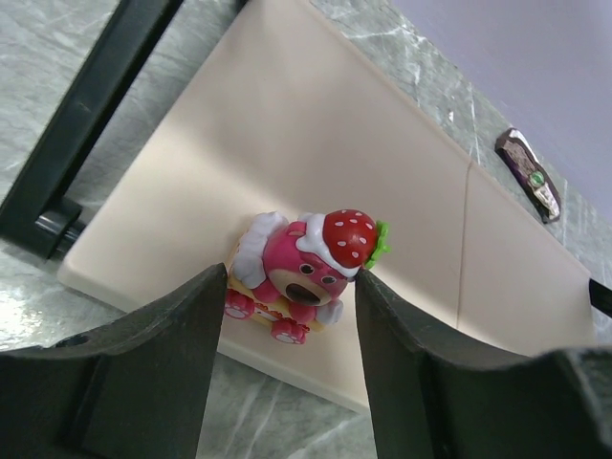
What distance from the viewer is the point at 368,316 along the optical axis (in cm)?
11.8

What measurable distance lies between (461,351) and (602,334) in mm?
527

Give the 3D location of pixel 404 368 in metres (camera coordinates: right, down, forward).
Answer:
(0.021, 0.028, 0.077)

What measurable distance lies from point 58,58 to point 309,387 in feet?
0.679

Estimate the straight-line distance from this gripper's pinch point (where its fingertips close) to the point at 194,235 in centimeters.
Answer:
5.2

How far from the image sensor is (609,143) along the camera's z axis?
505mm

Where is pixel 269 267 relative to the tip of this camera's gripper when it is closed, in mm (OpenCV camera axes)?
(-8, -4, -5)

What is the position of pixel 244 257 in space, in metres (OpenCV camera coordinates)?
(-0.024, 0.010, 0.148)

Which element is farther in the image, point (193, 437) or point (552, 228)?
point (552, 228)

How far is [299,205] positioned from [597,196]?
1.972 ft

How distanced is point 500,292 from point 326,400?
0.602 ft

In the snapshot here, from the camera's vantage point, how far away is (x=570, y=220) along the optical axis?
0.524 metres

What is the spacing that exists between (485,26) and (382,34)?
0.135 metres

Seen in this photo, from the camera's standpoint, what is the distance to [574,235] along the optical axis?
514mm

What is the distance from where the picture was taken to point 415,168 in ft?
0.950

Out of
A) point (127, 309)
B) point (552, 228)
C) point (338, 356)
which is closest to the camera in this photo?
point (127, 309)

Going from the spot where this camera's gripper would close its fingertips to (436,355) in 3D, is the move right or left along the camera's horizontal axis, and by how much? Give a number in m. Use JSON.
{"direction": "right", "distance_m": 0.029}

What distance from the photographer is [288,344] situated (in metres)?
0.182

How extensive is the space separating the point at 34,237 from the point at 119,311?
46mm

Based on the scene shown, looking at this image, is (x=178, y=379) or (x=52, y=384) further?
(x=178, y=379)

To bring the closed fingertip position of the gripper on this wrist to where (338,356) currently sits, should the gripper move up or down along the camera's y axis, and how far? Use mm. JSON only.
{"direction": "down", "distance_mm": 48}

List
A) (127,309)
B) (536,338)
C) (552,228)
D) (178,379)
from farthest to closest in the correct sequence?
(552,228)
(536,338)
(127,309)
(178,379)

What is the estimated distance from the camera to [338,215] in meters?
0.134

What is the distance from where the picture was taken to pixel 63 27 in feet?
0.625

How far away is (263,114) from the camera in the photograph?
0.709 feet

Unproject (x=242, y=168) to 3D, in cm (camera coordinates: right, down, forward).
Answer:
(-3.3, -3.3, 19.7)

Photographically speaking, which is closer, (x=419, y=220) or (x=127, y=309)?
(x=127, y=309)
